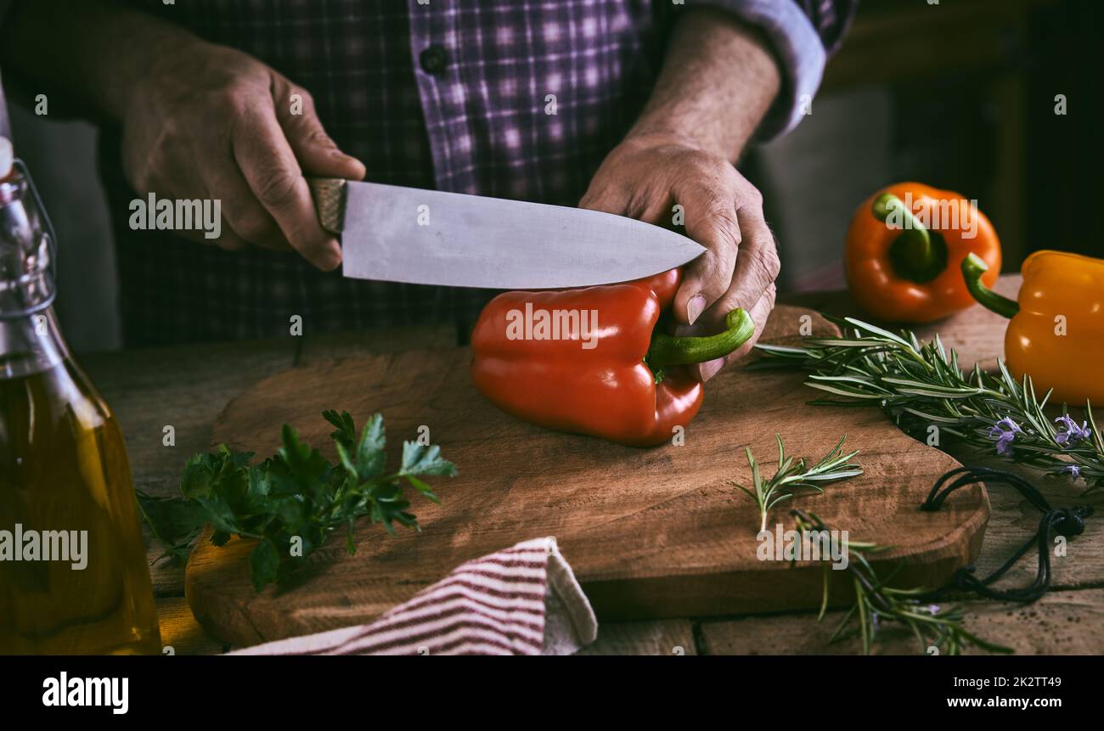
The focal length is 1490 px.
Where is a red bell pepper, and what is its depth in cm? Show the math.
Location: (595, 360)
Endpoints: (474, 353), (743, 342)
Apparent span = sqrt((743 - 474)**2 + (353 - 342)**2) = 269 px
Actual span ~ 14.4 cm
Distance from the camera = focal length * actual span / apparent span = 1490 * 14.4 / 269 = 79.8 cm
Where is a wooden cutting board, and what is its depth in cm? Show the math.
Location: (583, 500)
Endpoints: (197, 544), (986, 495)
Apparent span = sqrt((986 - 197)**2 + (544 - 495)**2) = 791 px
Actual span ~ 38.3 cm
Distance from the camera = focal length * actual span / apparent span = 1490 * 38.3 / 791 = 72.1 cm
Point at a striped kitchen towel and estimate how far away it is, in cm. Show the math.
Location: (471, 614)
Endpoints: (233, 654), (581, 594)
Apparent span = sqrt((581 - 233)**2 + (654 - 594)**2) = 353 px
Actual span ~ 15.3 cm
Distance from the camera = focal length * actual span / apparent span = 1490 * 15.3 / 353 = 64.6 cm
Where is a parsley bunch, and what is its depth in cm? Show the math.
Location: (294, 495)
Endpoints: (150, 524), (451, 463)
Apparent span = sqrt((451 - 150)**2 + (524 - 463)**2) = 307 px
Actual span ~ 13.9 cm
Distance from the camera = focal length * actual span / apparent span = 1490 * 13.9 / 307 = 67.5 cm
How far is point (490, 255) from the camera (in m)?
0.798
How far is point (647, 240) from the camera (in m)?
0.783
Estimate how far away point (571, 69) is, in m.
0.979
